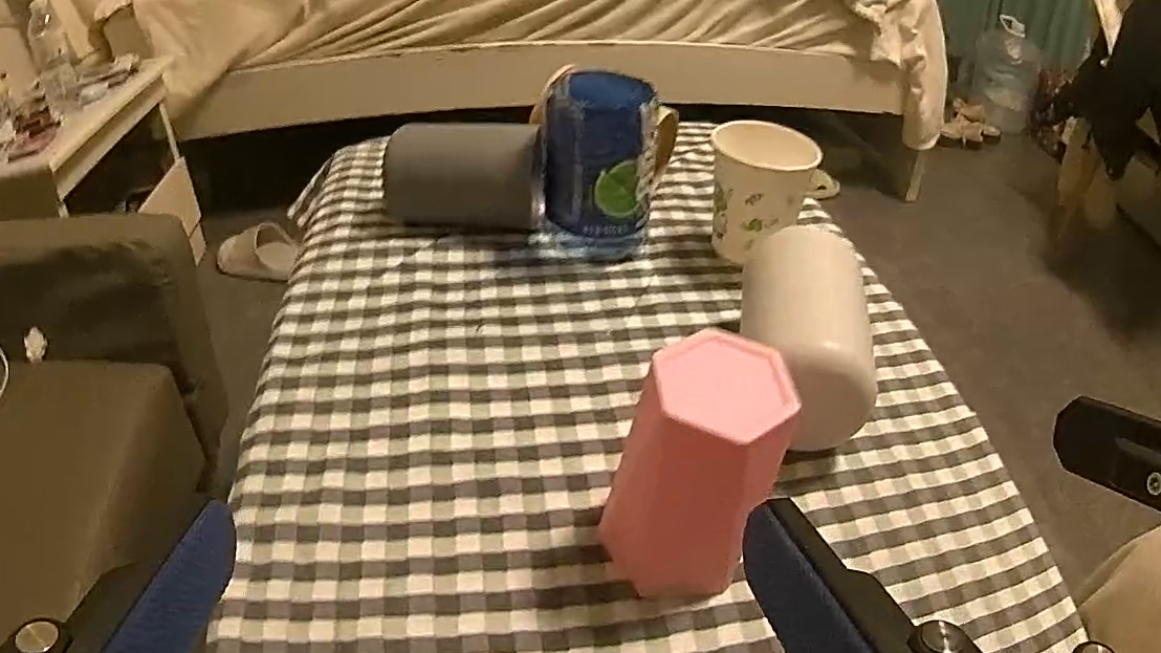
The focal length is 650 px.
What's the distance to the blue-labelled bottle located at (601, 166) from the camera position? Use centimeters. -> 36.9
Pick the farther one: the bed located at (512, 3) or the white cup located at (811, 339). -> bed
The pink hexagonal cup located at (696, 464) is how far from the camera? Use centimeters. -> 19.6
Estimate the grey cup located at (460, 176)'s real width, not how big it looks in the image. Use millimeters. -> 73
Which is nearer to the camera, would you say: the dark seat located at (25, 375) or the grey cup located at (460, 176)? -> grey cup
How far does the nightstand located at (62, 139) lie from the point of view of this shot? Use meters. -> 0.812
